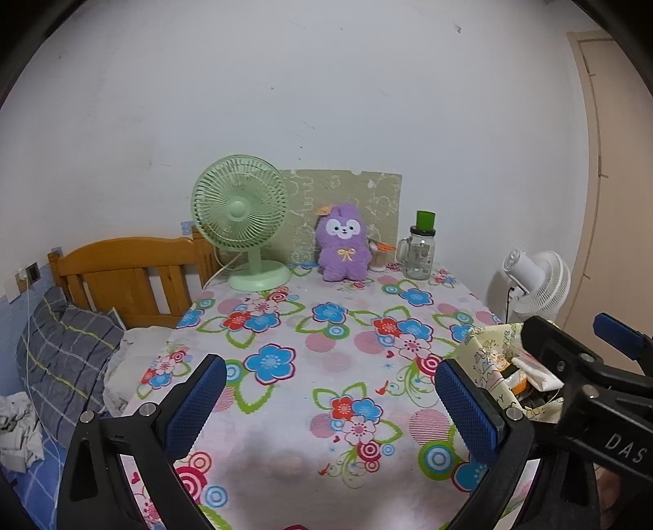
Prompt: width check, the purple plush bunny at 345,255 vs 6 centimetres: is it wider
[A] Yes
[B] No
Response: A

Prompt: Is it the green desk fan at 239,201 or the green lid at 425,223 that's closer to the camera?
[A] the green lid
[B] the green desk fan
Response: B

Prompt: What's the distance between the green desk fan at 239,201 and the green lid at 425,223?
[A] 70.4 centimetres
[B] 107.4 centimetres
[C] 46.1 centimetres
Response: C

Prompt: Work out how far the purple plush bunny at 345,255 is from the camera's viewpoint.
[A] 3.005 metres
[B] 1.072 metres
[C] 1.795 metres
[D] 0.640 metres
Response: D

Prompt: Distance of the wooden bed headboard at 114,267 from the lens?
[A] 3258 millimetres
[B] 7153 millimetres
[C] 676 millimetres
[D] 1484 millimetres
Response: C

